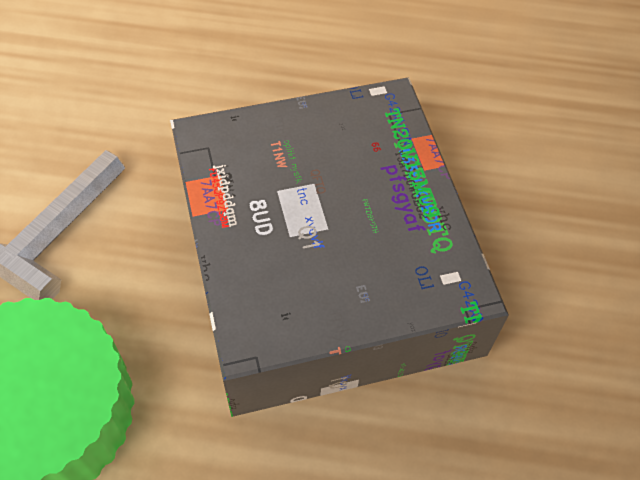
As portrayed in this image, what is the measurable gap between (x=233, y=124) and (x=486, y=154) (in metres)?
0.088

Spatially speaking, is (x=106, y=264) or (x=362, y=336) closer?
(x=362, y=336)

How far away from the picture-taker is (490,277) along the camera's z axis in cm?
20.6

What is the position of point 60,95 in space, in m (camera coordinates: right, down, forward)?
(-0.091, -0.050, 0.272)

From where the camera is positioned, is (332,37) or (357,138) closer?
(357,138)

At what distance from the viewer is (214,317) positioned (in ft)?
0.649

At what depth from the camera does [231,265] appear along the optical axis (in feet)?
0.675

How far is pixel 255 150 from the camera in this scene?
226 mm

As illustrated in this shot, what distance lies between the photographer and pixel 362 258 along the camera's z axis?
0.682 feet

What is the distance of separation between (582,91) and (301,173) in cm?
11.9

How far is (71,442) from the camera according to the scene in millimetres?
190

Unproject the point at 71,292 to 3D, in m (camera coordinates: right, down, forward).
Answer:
(-0.074, 0.016, 0.233)

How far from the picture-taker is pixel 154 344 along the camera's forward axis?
0.225 meters

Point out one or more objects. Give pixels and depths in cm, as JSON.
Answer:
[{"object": "box", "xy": [332, 245], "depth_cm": 21.0}]

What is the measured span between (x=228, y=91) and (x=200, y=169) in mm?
62

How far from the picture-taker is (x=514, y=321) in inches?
9.09

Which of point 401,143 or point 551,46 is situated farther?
point 551,46

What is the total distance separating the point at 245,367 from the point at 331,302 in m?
0.028
